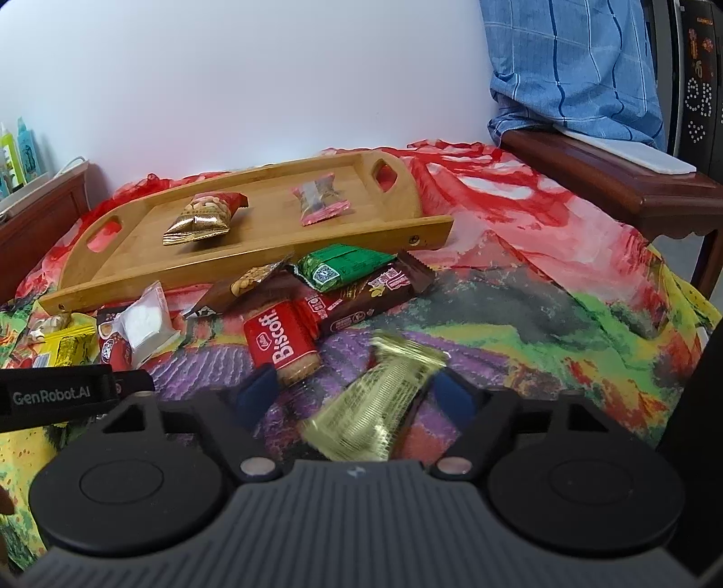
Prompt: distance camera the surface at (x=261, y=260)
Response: Looks like 23.4 cm.

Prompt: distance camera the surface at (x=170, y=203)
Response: Looks like 41.8 cm.

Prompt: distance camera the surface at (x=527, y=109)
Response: Looks like 54.9 cm.

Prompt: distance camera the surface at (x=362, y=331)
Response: Looks like 19.8 cm.

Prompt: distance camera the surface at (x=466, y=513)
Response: Looks like 4.3 cm.

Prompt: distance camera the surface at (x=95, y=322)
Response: Looks like 21.8 cm.

